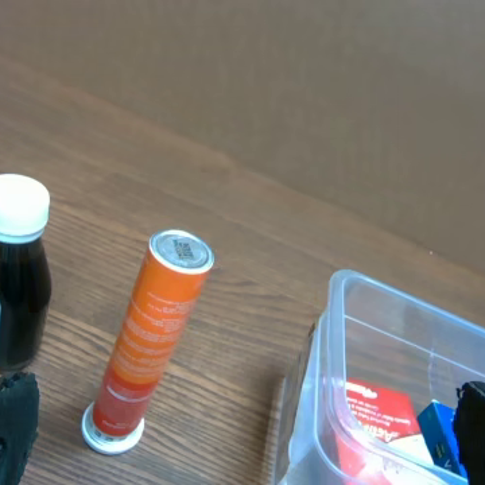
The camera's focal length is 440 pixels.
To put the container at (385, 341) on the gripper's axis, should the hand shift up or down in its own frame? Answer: Down
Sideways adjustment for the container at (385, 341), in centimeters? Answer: 9.4cm to the right
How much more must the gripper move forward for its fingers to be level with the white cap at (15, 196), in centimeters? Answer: 12.2cm
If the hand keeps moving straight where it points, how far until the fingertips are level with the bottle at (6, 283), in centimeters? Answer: 11.3cm
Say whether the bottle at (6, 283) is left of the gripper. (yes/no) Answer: Yes
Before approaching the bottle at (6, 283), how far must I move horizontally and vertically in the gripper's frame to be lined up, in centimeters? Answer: 11.8cm to the left; 4.0cm down
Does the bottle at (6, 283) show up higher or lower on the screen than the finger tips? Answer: Higher
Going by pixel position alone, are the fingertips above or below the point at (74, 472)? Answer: Above
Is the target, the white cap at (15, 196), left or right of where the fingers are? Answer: Left
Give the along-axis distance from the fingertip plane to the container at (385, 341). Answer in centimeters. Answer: 16.3cm
